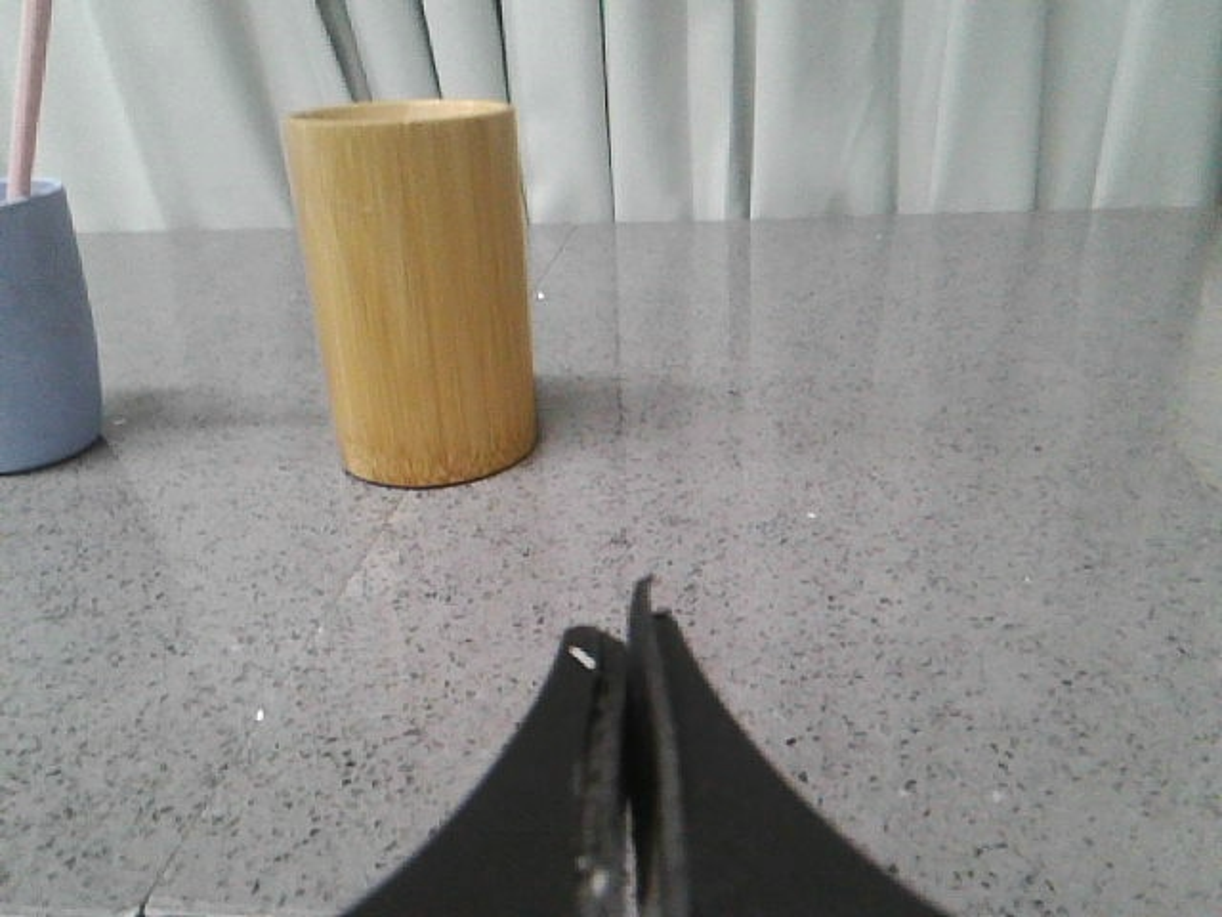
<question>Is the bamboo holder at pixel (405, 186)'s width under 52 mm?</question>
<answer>no</answer>
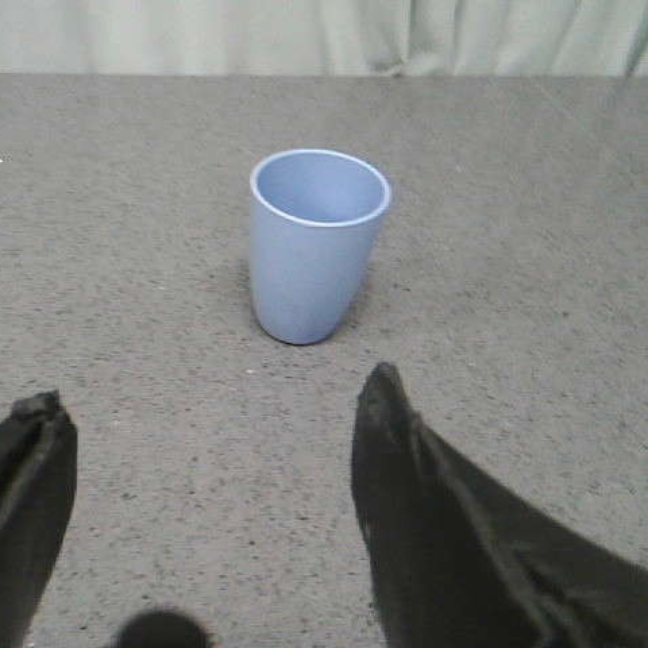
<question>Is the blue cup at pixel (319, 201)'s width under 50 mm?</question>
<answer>no</answer>
